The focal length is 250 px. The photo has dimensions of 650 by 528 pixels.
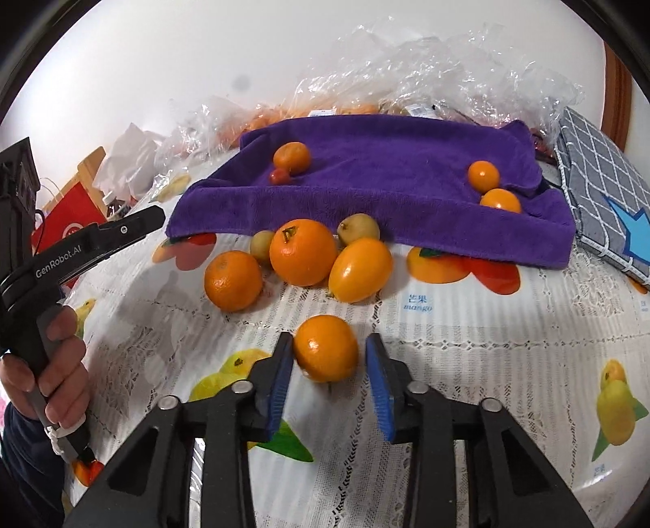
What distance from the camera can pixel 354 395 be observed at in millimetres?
113

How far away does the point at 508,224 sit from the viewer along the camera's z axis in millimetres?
129

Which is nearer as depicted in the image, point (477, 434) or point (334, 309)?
point (477, 434)

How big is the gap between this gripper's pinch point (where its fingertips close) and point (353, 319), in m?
0.022

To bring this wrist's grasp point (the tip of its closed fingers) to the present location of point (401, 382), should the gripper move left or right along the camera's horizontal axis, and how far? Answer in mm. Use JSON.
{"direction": "right", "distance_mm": 24}

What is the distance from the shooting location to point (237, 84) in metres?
0.397

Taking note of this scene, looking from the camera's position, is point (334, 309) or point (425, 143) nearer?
point (334, 309)

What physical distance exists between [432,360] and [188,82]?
0.700 metres

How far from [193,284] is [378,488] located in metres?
0.187

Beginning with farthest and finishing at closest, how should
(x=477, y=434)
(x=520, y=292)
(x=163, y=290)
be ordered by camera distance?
(x=163, y=290)
(x=520, y=292)
(x=477, y=434)

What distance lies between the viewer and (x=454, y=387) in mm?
106

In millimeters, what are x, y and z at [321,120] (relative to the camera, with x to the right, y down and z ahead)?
(-12, -222, 307)

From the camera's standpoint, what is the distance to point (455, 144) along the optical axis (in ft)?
0.844

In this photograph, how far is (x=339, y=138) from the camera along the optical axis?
307 millimetres

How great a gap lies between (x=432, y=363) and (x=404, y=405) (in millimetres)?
54

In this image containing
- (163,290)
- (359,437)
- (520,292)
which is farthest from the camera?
(163,290)

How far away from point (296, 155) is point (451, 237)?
17.7 cm

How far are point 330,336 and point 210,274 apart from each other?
87mm

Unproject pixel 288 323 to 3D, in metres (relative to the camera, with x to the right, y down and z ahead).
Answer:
(-0.025, 0.028, 0.146)

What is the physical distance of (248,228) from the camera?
0.203m

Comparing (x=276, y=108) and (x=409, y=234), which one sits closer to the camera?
(x=409, y=234)

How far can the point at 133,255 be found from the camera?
231 millimetres

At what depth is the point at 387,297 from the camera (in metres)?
0.149

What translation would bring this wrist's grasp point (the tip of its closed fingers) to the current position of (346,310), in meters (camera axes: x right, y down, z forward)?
(0.009, -0.016, 0.018)

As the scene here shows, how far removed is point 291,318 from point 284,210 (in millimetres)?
84

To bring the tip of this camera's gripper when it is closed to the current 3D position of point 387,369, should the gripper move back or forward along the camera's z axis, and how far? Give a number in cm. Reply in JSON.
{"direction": "back", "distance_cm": 4.1}

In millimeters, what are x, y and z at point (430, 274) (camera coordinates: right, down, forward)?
(64, -1, 152)
